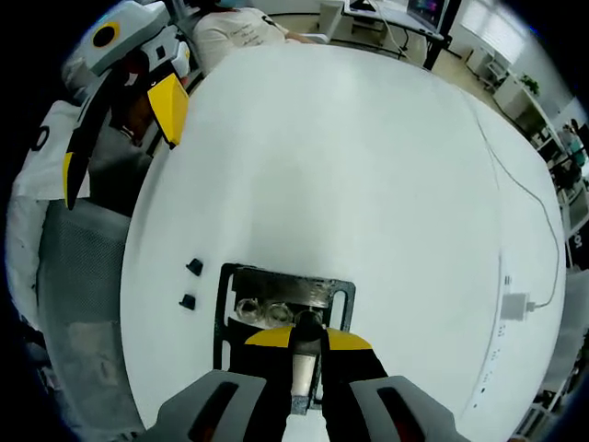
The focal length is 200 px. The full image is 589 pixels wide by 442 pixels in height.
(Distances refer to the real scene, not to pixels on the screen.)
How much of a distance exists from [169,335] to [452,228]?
0.375m

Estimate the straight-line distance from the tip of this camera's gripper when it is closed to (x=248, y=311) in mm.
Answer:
47

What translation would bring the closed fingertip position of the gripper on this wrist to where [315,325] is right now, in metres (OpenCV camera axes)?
(0.004, -0.002, -0.007)

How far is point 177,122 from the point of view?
7.6cm

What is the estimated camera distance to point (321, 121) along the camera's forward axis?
0.228 m

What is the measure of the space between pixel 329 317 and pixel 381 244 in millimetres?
91

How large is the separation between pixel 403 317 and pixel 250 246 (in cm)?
17.9

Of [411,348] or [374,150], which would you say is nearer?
[411,348]

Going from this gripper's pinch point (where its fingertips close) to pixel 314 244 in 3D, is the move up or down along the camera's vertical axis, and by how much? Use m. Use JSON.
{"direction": "up", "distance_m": 0.052}

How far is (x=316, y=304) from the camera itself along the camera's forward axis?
0.140m

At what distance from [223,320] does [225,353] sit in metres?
0.038

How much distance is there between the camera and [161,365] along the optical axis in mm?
162

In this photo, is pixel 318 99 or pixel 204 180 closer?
pixel 204 180

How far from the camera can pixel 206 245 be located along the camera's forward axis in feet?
0.640

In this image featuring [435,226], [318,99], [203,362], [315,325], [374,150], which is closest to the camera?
[315,325]

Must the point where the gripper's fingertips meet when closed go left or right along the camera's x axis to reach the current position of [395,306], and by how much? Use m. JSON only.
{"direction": "right", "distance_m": 0.092}

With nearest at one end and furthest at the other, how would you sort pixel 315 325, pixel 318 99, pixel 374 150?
pixel 315 325, pixel 374 150, pixel 318 99

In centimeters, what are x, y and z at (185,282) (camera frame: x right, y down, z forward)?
(-13.2, 5.4, 18.6)

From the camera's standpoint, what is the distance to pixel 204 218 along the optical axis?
201mm

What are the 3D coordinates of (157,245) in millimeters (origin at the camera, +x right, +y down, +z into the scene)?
(-183, 14, 196)

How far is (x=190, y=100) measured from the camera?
252mm

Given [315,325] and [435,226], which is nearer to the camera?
[315,325]

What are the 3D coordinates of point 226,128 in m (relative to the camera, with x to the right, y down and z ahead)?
(-0.107, -0.149, 0.230)

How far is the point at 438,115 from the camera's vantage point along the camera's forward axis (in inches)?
9.40

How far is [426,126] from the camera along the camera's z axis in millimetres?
231

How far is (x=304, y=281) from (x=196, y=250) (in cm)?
13.0

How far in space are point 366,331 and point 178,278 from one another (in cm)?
21.4
